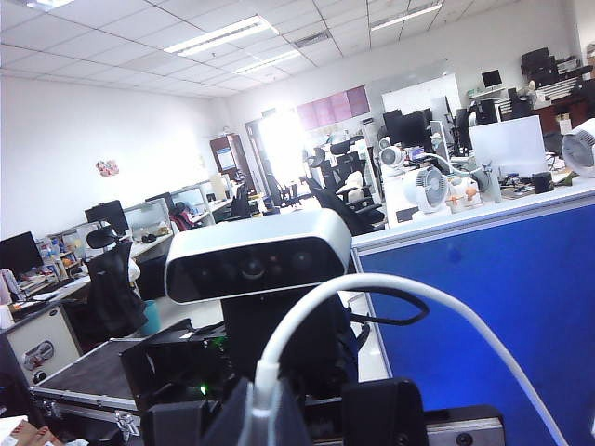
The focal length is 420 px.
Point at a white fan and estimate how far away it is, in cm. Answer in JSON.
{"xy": [579, 141], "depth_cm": 204.0}
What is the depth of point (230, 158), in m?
6.334
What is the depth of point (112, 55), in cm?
419.1
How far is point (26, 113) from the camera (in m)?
3.959
